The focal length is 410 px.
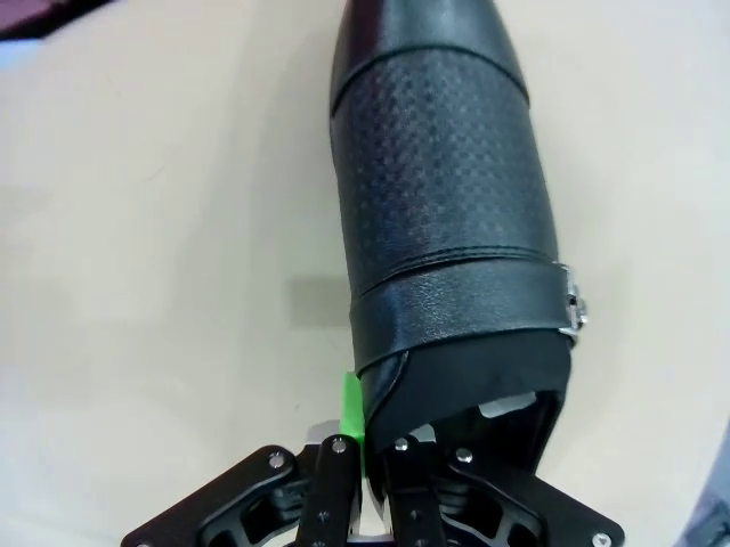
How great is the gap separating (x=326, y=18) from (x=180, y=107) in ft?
0.288

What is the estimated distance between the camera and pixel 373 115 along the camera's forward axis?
116 mm

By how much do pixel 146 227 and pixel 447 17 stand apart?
0.184 metres

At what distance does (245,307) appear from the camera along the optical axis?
22.3 cm

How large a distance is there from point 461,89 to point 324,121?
100 mm

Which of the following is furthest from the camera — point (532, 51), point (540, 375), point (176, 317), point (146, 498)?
point (146, 498)

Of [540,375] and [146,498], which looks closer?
[540,375]

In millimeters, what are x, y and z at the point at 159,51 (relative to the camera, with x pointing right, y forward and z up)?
(-110, 178, 123)

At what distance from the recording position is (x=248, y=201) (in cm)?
20.6

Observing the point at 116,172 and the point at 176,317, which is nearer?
the point at 116,172

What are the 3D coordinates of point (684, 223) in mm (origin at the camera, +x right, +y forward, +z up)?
(209, 213, 38)

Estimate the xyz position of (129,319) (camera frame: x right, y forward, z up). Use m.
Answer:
(-0.144, 0.224, -0.023)

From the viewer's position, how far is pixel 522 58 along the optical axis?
18.5cm

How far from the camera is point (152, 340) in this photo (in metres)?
0.229

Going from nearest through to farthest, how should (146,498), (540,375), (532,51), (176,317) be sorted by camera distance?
(540,375) → (532,51) → (176,317) → (146,498)

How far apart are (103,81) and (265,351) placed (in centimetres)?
18.4

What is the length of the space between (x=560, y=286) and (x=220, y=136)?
173 mm

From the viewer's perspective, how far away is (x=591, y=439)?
10.23 inches

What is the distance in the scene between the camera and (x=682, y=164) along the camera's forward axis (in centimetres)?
20.1

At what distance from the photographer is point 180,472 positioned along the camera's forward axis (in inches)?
10.26

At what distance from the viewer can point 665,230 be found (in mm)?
214

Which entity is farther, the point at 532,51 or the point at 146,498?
the point at 146,498

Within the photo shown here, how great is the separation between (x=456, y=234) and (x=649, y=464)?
0.327m
